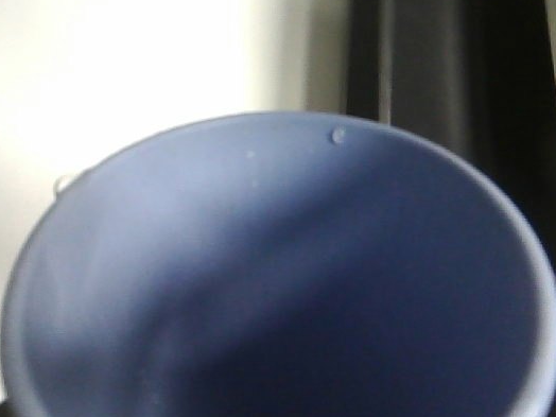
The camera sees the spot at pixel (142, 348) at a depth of 10 cm.
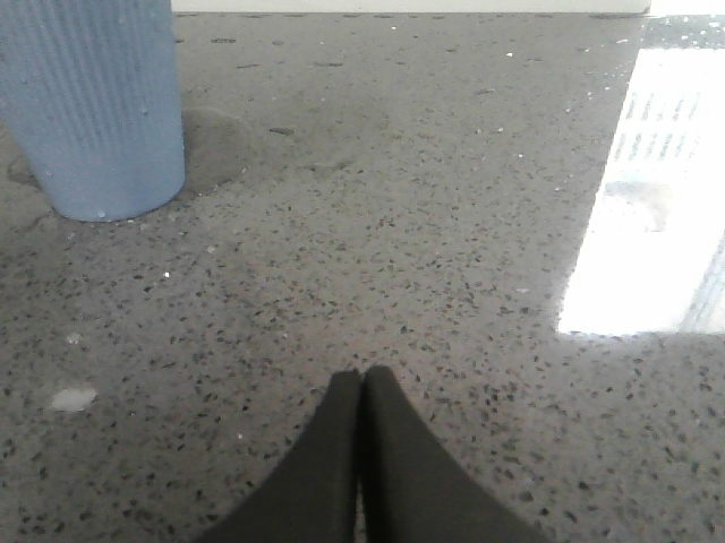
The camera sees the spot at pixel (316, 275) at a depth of 20 cm.
